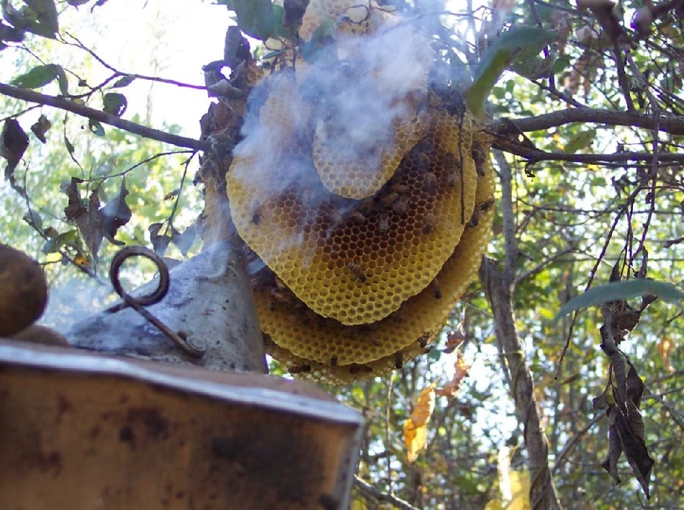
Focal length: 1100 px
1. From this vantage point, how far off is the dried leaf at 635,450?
73.6cm
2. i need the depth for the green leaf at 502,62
54.5cm
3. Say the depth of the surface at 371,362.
76.8cm
